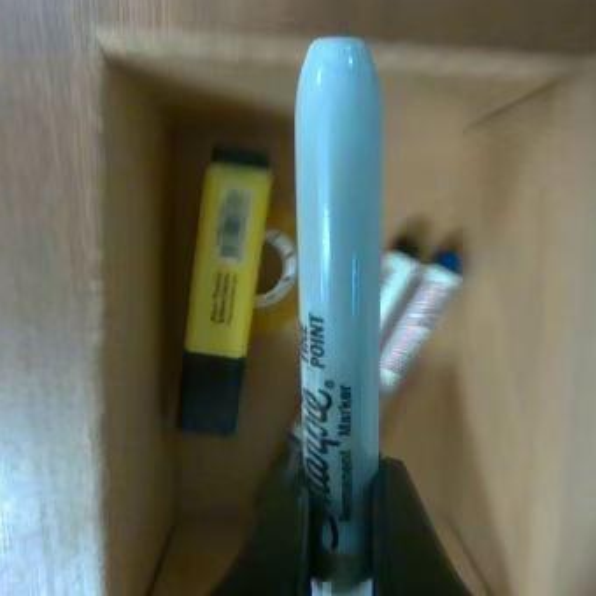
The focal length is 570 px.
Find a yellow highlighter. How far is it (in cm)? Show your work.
Location: (239, 177)
Opposite edges: (206, 431), (242, 147)
Span in pixels = √((242 − 206)² + (431 − 147)²) = 286 px
Physical span ≈ 11.5 cm
Distance from the camera = focal length × physical span ÷ span in pixels = 570 × 11.5 ÷ 286 = 22.9 cm
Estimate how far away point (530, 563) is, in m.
0.195
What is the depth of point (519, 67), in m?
0.166
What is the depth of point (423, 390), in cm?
27.2
